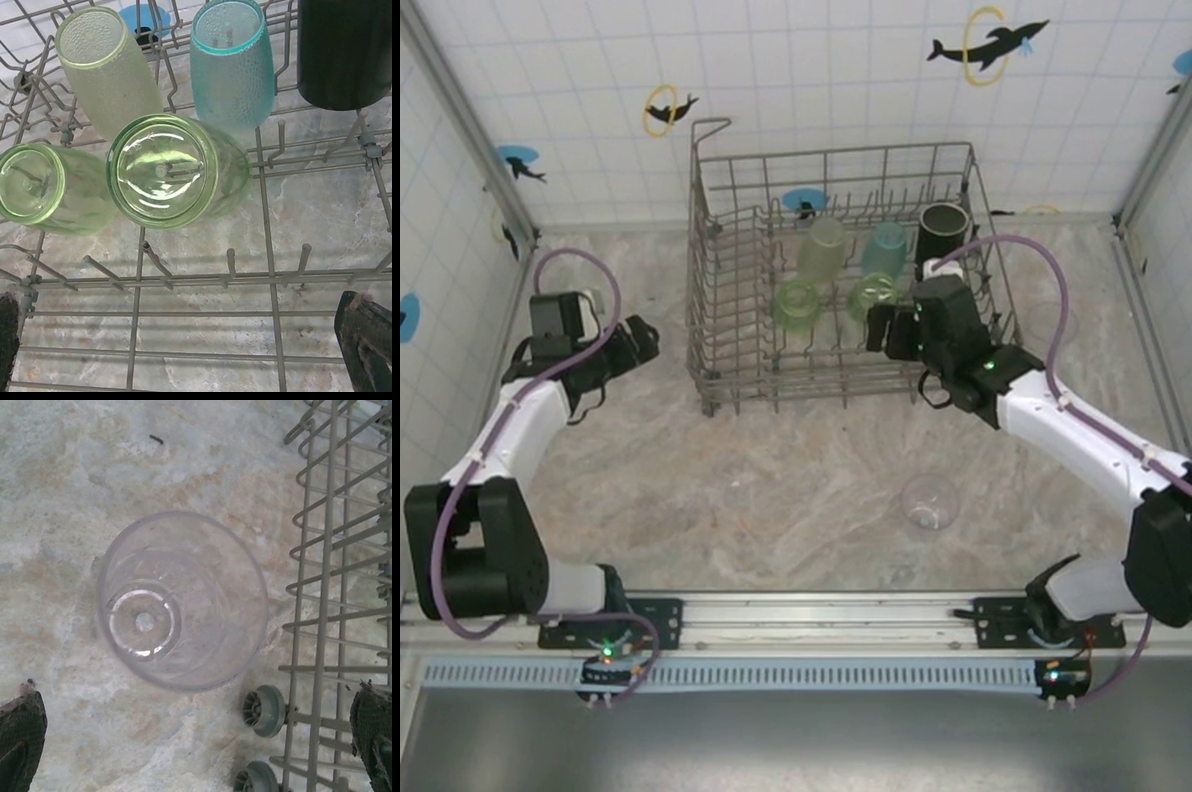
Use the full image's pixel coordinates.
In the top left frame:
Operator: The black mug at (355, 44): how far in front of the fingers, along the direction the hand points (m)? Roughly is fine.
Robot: 0.17 m
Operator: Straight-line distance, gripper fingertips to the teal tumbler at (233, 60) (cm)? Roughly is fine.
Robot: 19 cm
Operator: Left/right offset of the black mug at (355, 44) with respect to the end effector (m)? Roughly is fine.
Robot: Right: 0.12 m
